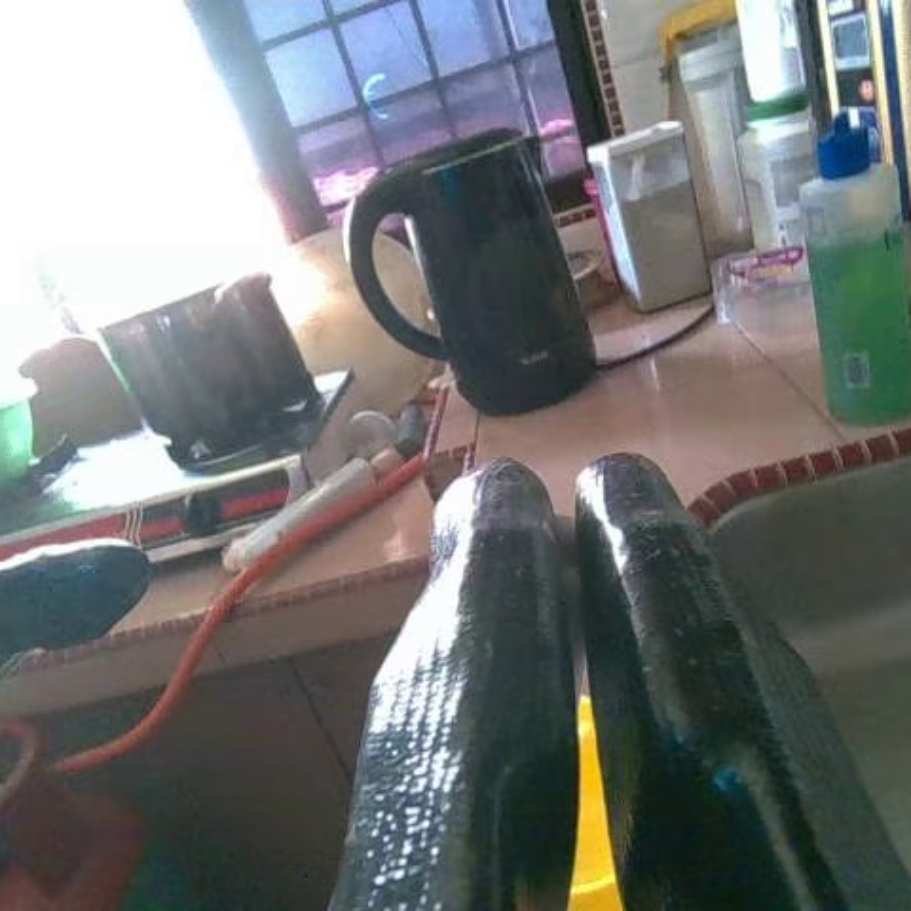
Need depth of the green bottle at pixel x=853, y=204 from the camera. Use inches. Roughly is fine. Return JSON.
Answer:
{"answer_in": 19}
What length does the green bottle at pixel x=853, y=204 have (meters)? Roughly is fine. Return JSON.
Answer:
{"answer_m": 0.20}
